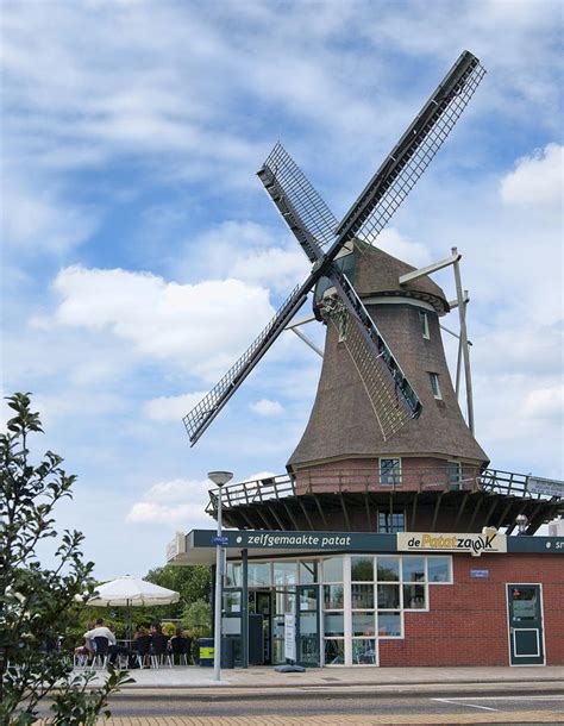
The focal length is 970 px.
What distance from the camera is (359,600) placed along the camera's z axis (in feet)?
79.9

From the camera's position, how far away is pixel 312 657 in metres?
24.4

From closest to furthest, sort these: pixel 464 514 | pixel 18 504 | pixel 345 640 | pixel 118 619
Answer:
pixel 18 504
pixel 345 640
pixel 464 514
pixel 118 619

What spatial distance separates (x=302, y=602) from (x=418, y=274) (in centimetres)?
1122

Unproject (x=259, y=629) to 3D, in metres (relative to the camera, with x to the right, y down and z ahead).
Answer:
(-0.56, 6.82, 24.92)

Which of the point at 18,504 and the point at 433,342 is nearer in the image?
the point at 18,504

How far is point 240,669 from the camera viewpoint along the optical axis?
912 inches

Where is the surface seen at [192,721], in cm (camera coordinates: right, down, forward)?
(-107, 429, 1162)

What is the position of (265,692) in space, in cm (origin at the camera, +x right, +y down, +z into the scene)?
(-27, 562, 1659)

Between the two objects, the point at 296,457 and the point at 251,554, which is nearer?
the point at 251,554

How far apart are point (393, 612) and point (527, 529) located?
799cm

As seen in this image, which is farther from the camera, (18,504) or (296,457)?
(296,457)

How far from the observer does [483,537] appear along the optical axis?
25219 millimetres

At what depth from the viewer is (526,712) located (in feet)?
40.2

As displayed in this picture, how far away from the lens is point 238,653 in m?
23.9

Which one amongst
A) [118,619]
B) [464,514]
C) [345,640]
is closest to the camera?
[345,640]

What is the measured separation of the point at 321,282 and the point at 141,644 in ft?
44.3

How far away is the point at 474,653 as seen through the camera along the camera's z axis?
81.5 ft

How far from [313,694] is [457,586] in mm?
9999

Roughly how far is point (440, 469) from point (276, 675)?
9746 mm

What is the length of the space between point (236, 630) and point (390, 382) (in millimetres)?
9020

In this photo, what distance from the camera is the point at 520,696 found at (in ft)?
51.8

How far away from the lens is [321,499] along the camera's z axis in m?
28.1
